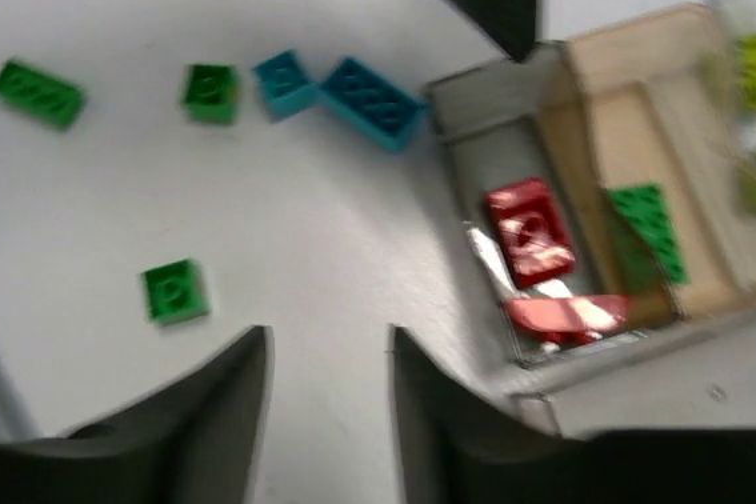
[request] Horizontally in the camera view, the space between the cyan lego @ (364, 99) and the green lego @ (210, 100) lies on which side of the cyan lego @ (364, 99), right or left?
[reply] Left.
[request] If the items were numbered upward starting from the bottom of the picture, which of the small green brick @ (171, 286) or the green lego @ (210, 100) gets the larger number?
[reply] The green lego.
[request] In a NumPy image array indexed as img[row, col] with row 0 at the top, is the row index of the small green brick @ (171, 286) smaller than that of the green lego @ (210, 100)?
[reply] No.
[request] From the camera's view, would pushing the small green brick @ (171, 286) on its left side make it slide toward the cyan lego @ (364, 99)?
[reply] Yes.
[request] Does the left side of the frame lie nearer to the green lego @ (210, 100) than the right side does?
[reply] Yes.
